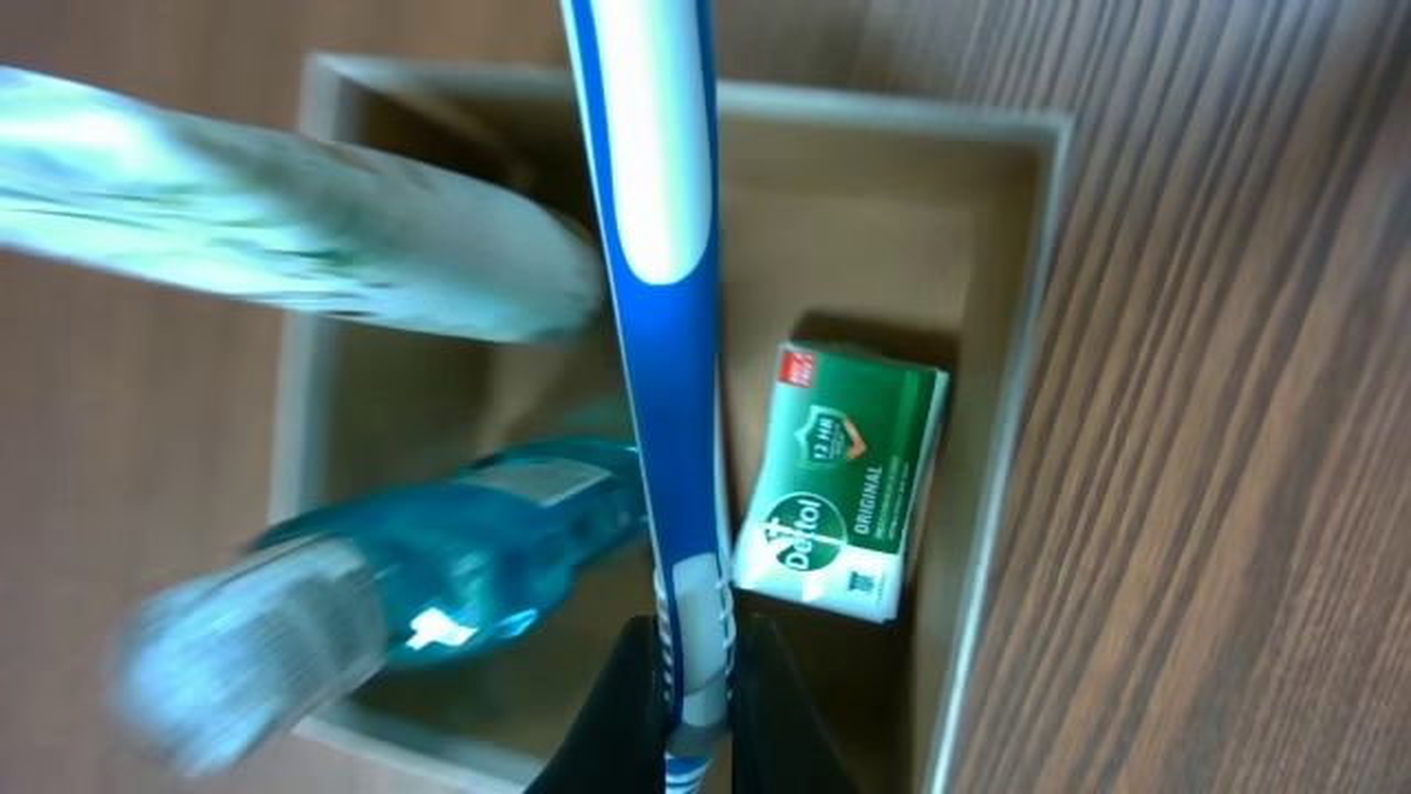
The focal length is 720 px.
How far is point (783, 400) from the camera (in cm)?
23.9
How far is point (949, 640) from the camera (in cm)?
17.2
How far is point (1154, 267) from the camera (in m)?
0.237
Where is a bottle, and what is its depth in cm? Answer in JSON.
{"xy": [400, 581], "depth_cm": 14.7}
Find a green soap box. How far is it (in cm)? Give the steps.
Position in the image: (854, 406)
Edge pixels: (811, 604), (867, 357)
Size in the image = √((867 - 811)² + (604 - 357)²) = 253 px
Physical size ≈ 8.5 cm
Distance = focal length · physical size / size in the image = 720 · 8.5 / 253 = 24.2 cm
